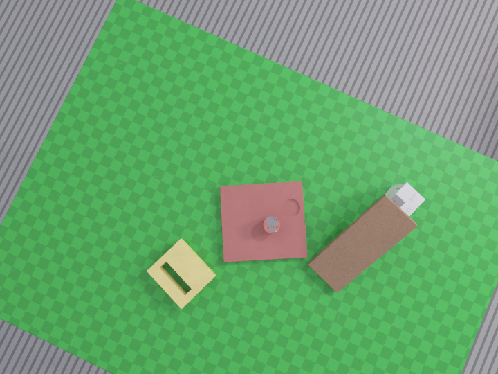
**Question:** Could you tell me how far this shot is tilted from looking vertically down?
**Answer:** 5°

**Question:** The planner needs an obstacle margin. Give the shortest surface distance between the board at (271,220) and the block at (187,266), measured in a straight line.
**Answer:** 26 mm

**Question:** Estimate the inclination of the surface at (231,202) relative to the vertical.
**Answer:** 90°

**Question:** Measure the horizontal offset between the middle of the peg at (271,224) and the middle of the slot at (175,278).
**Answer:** 187 mm

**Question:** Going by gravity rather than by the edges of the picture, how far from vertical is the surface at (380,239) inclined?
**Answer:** 67°

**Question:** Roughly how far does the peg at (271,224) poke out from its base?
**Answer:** 22 mm

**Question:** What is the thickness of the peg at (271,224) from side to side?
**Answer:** 29 mm

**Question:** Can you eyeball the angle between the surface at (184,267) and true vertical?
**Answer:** 90°

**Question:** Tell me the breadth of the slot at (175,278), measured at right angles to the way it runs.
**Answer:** 16 mm

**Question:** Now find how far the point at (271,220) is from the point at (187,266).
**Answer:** 164 mm

